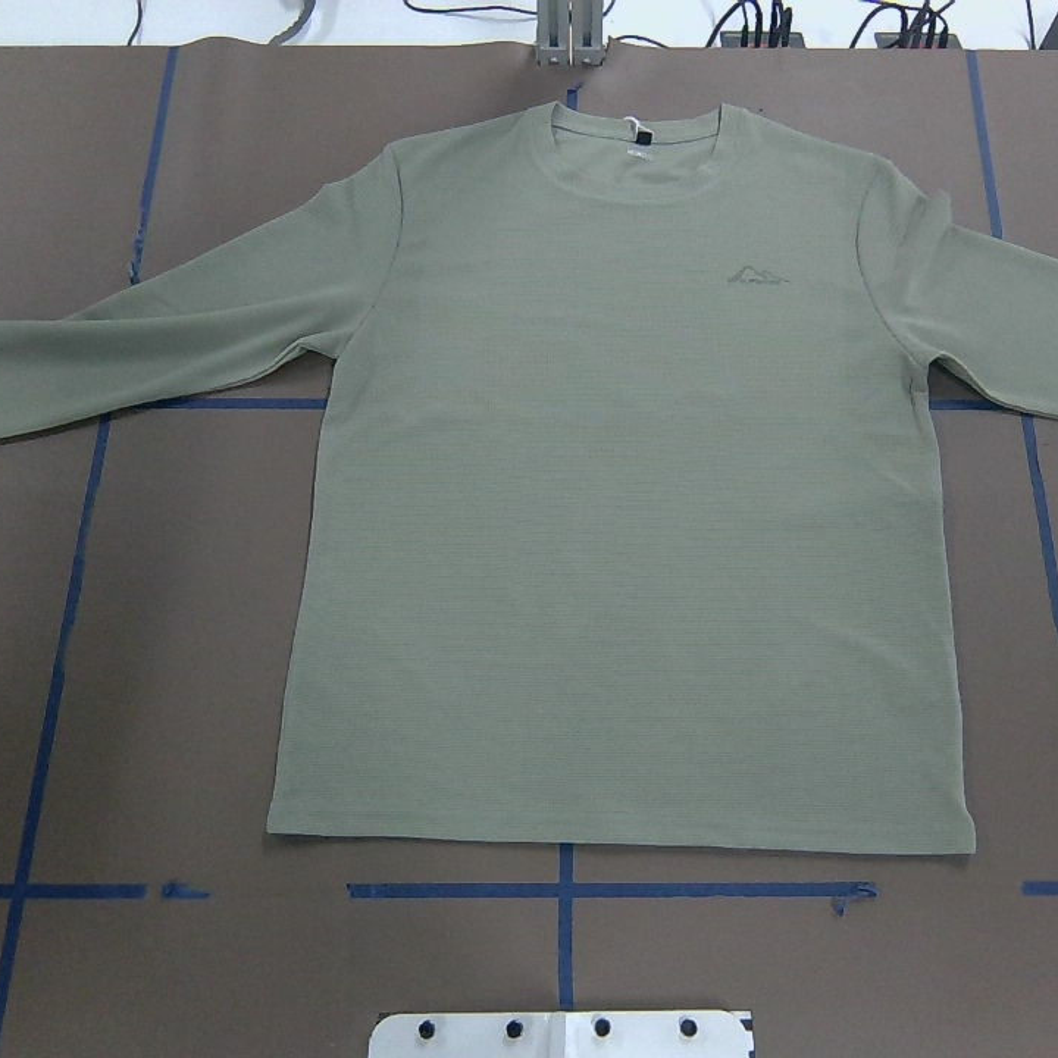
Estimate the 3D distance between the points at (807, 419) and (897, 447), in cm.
8.0
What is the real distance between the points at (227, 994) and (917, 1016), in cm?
49.1
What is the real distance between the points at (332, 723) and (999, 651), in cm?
53.1
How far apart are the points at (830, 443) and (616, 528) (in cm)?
20.3
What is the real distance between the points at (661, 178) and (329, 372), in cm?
36.5
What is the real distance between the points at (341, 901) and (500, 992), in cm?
13.4
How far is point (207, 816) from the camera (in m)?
0.771
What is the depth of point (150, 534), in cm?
85.5
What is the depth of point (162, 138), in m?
0.990
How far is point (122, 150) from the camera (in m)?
0.985
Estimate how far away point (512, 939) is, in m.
0.743
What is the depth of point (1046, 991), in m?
0.737
